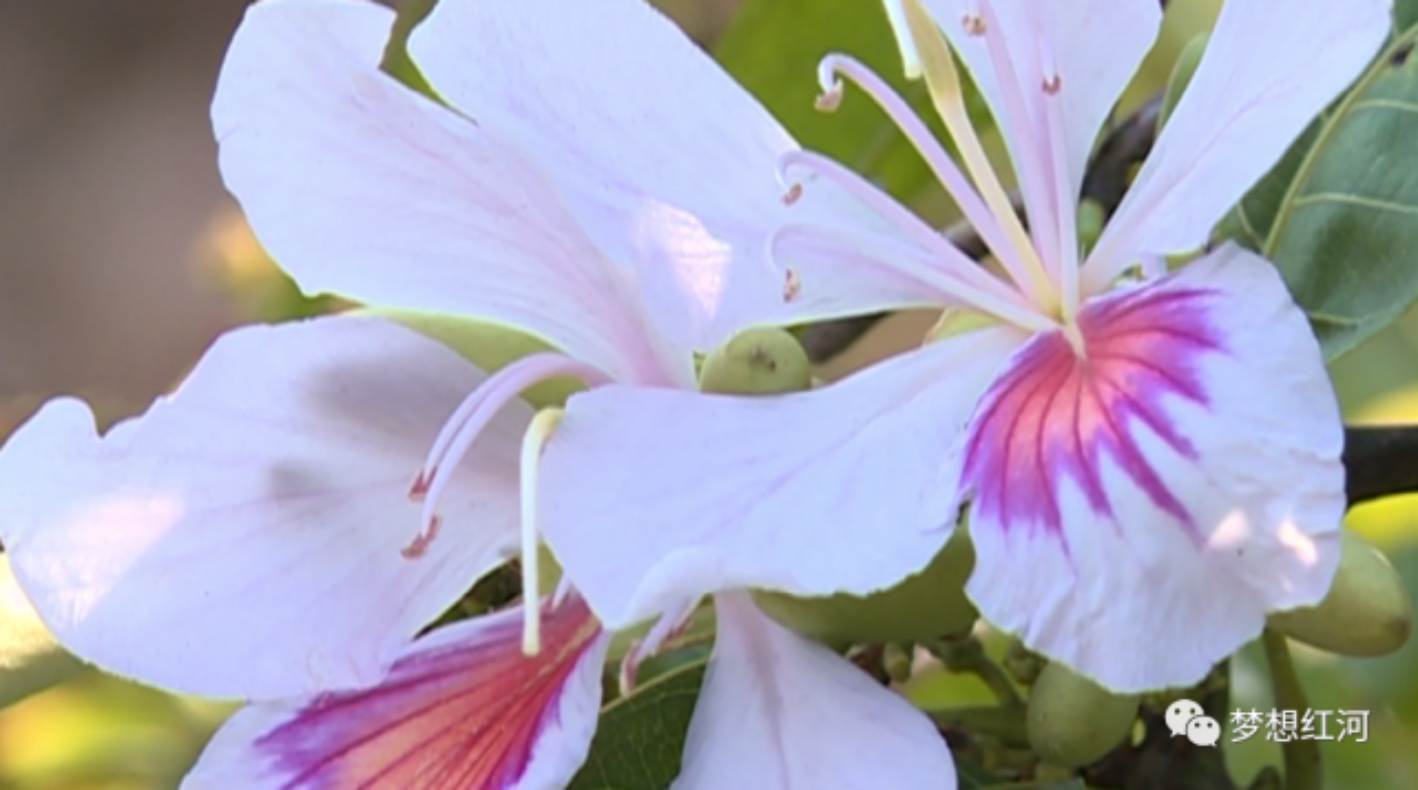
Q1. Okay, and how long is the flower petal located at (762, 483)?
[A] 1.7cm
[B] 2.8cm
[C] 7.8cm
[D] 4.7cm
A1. D

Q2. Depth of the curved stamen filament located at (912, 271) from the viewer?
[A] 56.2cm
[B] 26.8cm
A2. B

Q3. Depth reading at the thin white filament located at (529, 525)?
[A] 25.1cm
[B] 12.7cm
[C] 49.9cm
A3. A

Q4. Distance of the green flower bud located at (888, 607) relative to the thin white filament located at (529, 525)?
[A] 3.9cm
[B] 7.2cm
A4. A

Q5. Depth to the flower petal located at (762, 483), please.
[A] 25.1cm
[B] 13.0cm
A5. A

